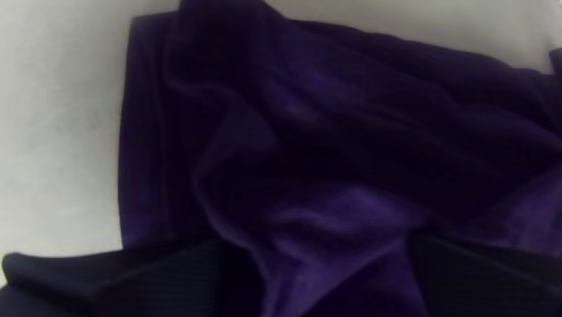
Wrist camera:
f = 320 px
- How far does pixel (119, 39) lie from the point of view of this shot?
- Approximately 3.7 in.
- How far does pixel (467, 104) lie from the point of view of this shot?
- Approximately 5.3 in.
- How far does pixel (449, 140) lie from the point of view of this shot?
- Approximately 5.1 in.
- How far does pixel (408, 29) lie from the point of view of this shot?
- Approximately 5.3 in.
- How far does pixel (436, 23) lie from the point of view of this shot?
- Approximately 5.6 in.
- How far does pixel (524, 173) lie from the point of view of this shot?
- Approximately 5.4 in.
